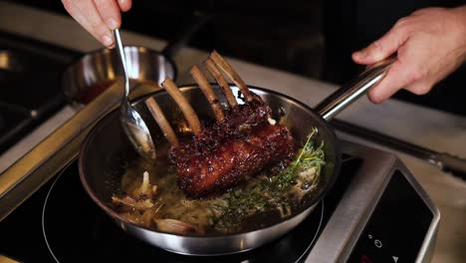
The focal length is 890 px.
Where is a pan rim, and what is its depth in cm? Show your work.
Position in the image: (220, 236)
Endpoints: (79, 172), (340, 164)
Apparent size = √((340 − 79)² + (172 − 164)²) = 261 px
True size ≈ 25.4 cm
Distance = focal length × true size ÷ apparent size = 890 × 25.4 ÷ 261 = 86.6 cm
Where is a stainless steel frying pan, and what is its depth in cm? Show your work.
Position in the image: (297, 118)
Endpoints: (88, 189), (386, 70)
Apparent size = √((386 − 88)² + (189 − 70)²) = 321 px
True size ≈ 35.2 cm
Distance = focal length × true size ÷ apparent size = 890 × 35.2 ÷ 321 = 97.6 cm
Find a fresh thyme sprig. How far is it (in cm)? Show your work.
Position in the image: (271, 187)
Endpoints: (214, 226), (324, 152)
Apparent size = √((324 − 214)² + (226 − 152)²) = 133 px
True size ≈ 14.0 cm
Distance = focal length × true size ÷ apparent size = 890 × 14.0 ÷ 133 = 93.7 cm
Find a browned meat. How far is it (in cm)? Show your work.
Position in the image: (231, 150)
Endpoints: (178, 177), (282, 126)
Apparent size = √((282 − 178)² + (177 − 126)²) = 116 px
True size ≈ 12.4 cm
Distance = focal length × true size ÷ apparent size = 890 × 12.4 ÷ 116 = 95.1 cm
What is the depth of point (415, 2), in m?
1.342
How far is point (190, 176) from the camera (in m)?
0.926
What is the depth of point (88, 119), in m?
1.098
